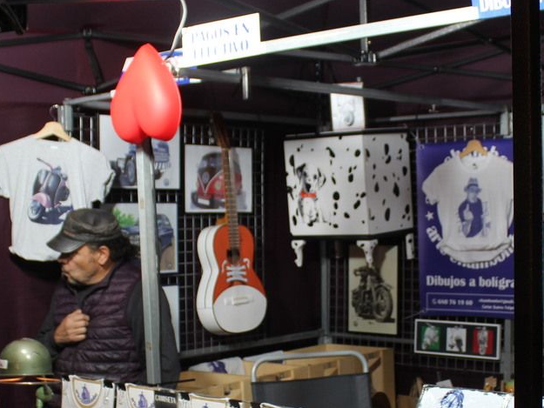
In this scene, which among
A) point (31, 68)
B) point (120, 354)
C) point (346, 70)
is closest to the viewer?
point (120, 354)

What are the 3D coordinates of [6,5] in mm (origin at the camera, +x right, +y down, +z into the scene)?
(-907, -674, 3210)

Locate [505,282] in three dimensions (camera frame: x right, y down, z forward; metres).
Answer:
(1.39, 0.46, 5.27)

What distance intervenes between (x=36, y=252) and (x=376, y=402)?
7.64 feet

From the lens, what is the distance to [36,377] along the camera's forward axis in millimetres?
3795

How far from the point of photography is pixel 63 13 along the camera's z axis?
213 inches

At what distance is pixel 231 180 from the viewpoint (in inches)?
216

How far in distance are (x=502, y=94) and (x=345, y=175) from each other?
1.33 metres

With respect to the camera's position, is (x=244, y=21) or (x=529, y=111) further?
(x=244, y=21)

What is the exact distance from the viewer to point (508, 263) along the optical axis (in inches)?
210

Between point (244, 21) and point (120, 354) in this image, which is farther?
point (120, 354)

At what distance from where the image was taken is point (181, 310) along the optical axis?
18.3 ft

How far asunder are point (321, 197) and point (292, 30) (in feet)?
6.47

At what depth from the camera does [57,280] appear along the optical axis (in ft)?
17.7

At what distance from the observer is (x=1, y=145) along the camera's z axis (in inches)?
202

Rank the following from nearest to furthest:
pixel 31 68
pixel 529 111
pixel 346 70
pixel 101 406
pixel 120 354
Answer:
pixel 529 111 → pixel 101 406 → pixel 120 354 → pixel 31 68 → pixel 346 70

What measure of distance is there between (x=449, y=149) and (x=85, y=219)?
2.23 m

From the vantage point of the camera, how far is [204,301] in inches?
209

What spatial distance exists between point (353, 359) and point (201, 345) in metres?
0.96

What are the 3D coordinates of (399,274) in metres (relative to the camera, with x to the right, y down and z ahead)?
(0.87, 0.48, 6.08)

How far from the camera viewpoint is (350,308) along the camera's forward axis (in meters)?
6.34

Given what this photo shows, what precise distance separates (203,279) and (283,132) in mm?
1541

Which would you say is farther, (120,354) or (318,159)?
(318,159)
